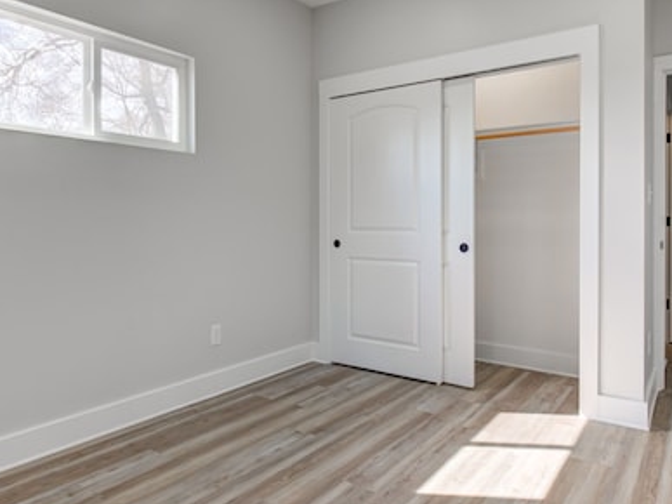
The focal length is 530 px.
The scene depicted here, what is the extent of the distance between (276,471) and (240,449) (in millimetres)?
303

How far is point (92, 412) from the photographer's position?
275 centimetres

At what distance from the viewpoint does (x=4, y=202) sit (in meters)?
2.34

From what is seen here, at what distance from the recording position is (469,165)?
350 centimetres

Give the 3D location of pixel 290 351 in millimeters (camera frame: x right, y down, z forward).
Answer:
(-344, 751, 4022)

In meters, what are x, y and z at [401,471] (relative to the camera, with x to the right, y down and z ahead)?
(0.30, 0.98, 2.41)

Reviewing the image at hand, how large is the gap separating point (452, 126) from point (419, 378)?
1.77m

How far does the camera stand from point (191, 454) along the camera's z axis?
101 inches

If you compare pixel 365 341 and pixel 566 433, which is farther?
pixel 365 341

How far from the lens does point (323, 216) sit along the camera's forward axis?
13.6 feet

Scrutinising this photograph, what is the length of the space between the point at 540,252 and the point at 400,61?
176 cm

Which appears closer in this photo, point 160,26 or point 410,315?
point 160,26

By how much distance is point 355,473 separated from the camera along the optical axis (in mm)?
2392

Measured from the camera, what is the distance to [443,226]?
142 inches

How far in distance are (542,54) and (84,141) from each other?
8.64 feet

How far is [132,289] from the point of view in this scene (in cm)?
291

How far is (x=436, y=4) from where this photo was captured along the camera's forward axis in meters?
3.52

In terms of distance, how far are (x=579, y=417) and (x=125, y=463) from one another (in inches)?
95.6

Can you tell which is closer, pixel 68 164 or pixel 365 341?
pixel 68 164

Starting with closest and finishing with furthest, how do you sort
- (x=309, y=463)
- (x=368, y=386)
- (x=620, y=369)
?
1. (x=309, y=463)
2. (x=620, y=369)
3. (x=368, y=386)

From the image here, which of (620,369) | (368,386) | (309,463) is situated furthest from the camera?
(368,386)

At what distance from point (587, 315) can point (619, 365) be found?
0.31 meters

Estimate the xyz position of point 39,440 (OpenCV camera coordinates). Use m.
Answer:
(-1.41, 0.89, 2.52)
